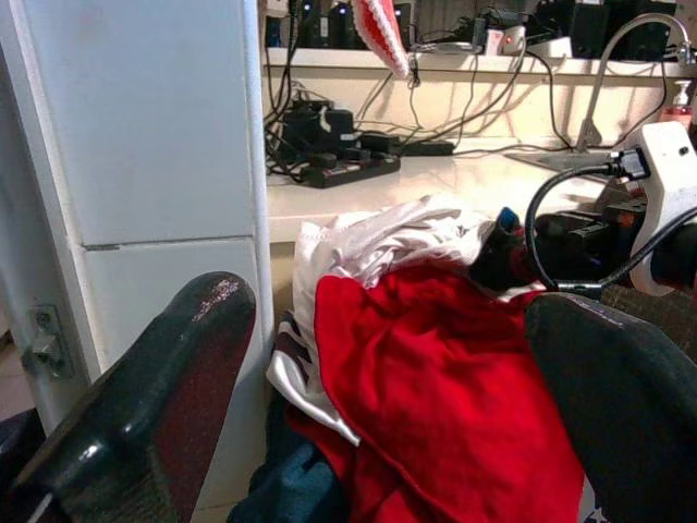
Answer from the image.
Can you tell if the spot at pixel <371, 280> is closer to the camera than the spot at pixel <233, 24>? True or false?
False.

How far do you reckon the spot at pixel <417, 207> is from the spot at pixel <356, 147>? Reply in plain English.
~419 millimeters

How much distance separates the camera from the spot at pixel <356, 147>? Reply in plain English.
The depth is 818 millimeters.

